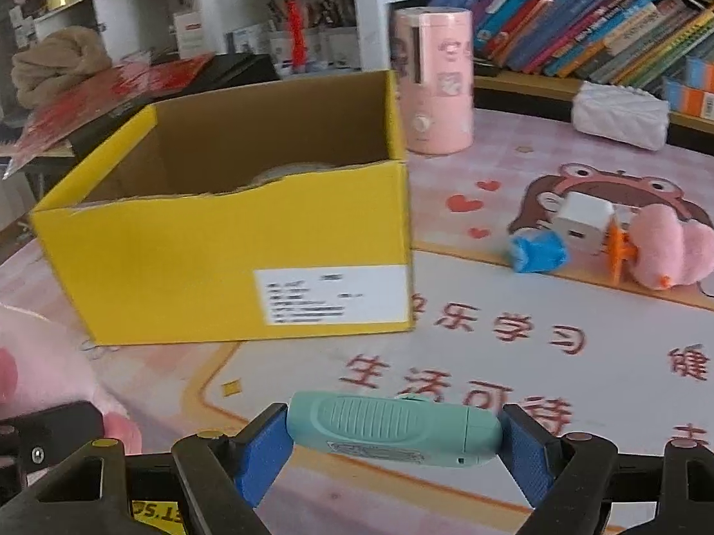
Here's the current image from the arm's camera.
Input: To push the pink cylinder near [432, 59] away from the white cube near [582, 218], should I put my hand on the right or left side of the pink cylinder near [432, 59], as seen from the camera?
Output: Right.
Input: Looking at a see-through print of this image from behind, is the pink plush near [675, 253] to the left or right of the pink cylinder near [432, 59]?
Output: Left.
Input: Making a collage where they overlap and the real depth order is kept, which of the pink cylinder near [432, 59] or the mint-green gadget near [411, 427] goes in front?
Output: The mint-green gadget.
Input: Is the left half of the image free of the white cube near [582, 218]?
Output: Yes.
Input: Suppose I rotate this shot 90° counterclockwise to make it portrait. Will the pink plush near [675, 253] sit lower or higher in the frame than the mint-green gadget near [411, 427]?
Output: Higher.
